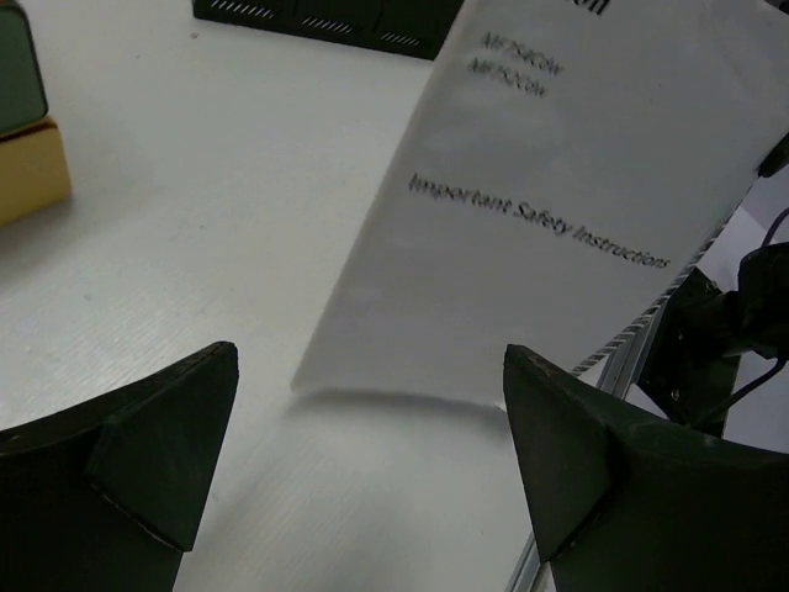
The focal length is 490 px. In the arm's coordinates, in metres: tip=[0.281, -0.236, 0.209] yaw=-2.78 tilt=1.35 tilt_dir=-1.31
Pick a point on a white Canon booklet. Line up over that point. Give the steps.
White Canon booklet: at (587, 136)
Where the gripper would land: (255, 444)
Gap right in the picture ≈ 0.067 m
Gap up in the picture ≈ 0.079 m
Picture right, in the arm's axes = (cos(yaw), sin(yaw)) = (cos(-2.78), sin(-2.78)) = (-0.935, -0.354)
Picture up, in the arm's axes = (-sin(yaw), cos(yaw)) = (0.354, -0.935)
Move = gap right × picture right + gap up × picture up = 0.067 × (-0.935, -0.354) + 0.079 × (0.354, -0.935) = (-0.035, -0.098) m
Target = tip + move = (0.281, -0.236) + (-0.035, -0.098) = (0.246, -0.334) m
Distance to move = √((-0.035)² + (-0.098)²) = 0.104 m
Lined up before moving (within 0.02 m)? 0.104 ≥ 0.02, so no
